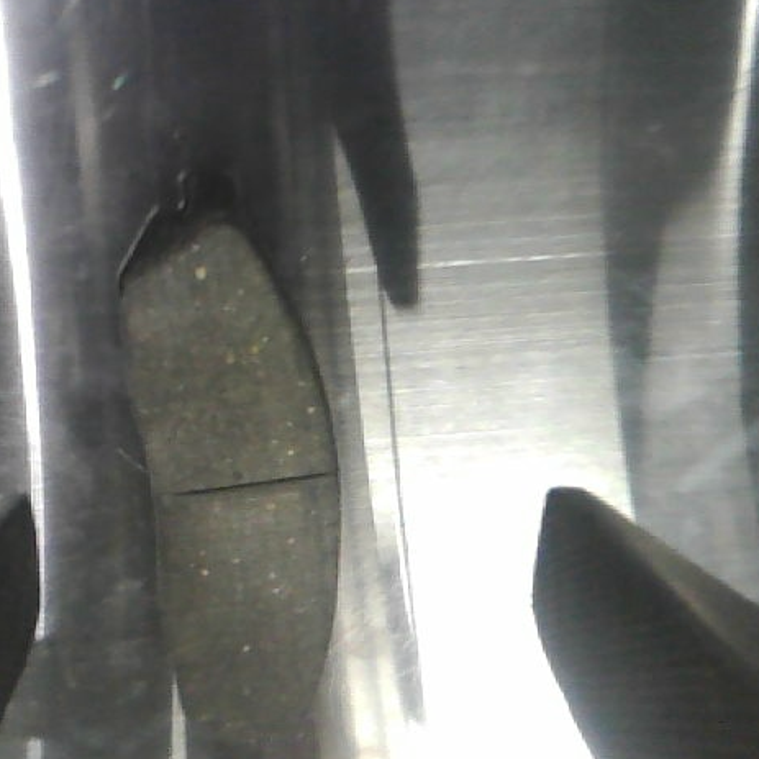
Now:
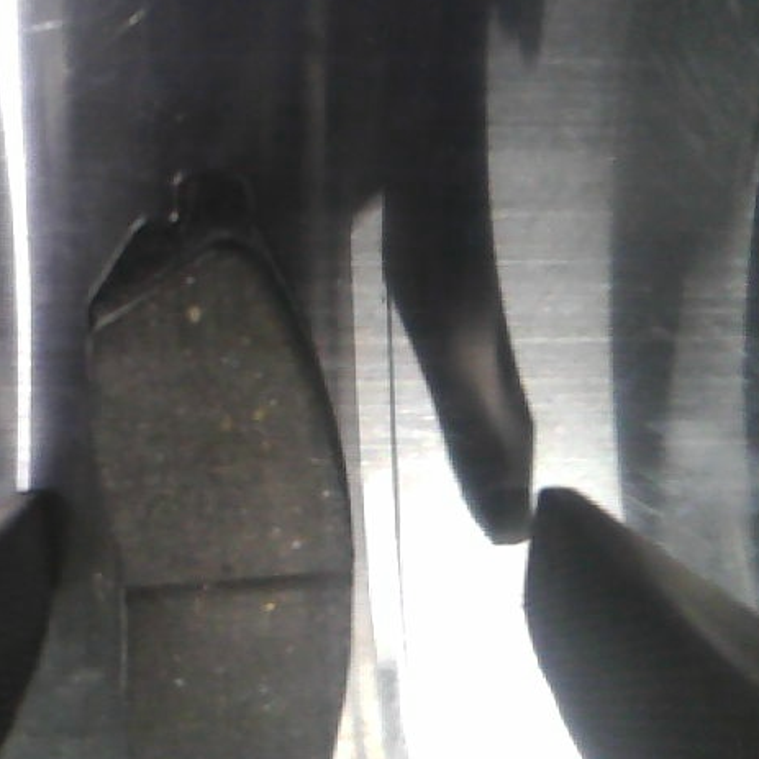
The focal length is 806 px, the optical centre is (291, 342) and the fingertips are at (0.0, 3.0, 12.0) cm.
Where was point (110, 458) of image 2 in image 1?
[142, 390]
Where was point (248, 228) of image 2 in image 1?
[237, 209]
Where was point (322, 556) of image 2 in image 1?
[311, 461]
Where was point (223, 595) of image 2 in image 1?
[236, 498]
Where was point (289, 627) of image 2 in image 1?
[289, 521]
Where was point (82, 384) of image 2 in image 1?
[113, 339]
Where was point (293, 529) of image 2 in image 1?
[287, 440]
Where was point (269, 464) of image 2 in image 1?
[265, 388]
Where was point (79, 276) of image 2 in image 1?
[110, 255]
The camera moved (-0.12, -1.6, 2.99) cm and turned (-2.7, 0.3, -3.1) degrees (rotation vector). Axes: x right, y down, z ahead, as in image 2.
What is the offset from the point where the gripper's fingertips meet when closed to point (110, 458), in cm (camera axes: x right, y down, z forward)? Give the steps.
In image 1: (142, 390)
Lens distortion: small
Without the rotation = (142, 390) rotated by (2.7, -0.3, 3.1) degrees = (137, 344)
Disparity in y = 344 − 458 = -114 px
Pixels from centre = 344 − 342 = 2 px
Depth = (focal length × move down − pixels from centre × move ahead) ÷ disparity = (806 × (-1.6) − 2 × 2.99) ÷ (-114) = (-1289.6 − 5.98) ÷ (-114) = -1295.58 ÷ (-114) = 11.4 cm
Right of the camera = (x − centre x) × depth ÷ focal length = (110 − 291) × 11.4 ÷ 806 = -2.6 cm
Down from the camera = (y − centre y) × depth ÷ focal length = (458 − 342) × 11.4 ÷ 806 = 1.6 cm
Offset = (right, down, depth) − fingertips = (-2.6, 1.6, 11.4) − (0.0, 3.0, 12.0) = (-2.6, -1.4, -0.6) cm
Between the fingers? maybe
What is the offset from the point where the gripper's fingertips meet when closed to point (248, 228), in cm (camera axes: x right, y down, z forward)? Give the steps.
In image 1: (237, 209)
Lens distortion: small
Without the rotation = (237, 209) rotated by (2.7, -0.3, 3.1) degrees = (241, 167)
Disparity in y = 167 − 228 = -61 px
Pixels from centre = 167 − 342 = -175 px
Depth = (focal length × move down − pixels from centre × move ahead) ÷ disparity = (806 × (-1.6) − (-175) × 2.99) ÷ (-61) = (-1289.6 − (-523.25)) ÷ (-61) = -766.35 ÷ (-61) = 12.6 cm
Right of the camera = (x − centre x) × depth ÷ focal length = (248 − 291) × 12.6 ÷ 806 = -0.7 cm
Down from the camera = (y − centre y) × depth ÷ focal length = (228 − 342) × 12.6 ÷ 806 = -1.8 cm
Offset = (right, down, depth) − fingertips = (-0.7, -1.8, 12.6) − (0.0, 3.0, 12.0) = (-0.7, -4.8, 0.6) cm
Between the fingers? no
